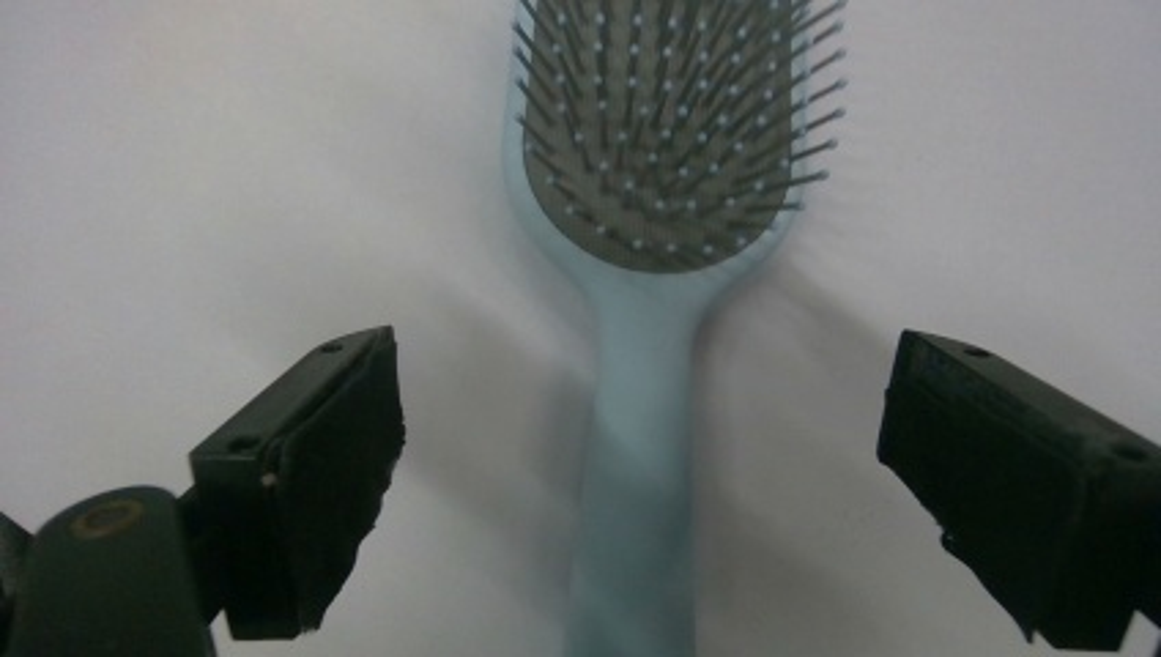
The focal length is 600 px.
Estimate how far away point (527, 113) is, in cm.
12.1
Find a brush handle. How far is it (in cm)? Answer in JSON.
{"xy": [631, 606], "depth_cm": 10.6}
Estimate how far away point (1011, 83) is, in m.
0.16
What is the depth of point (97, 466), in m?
0.14
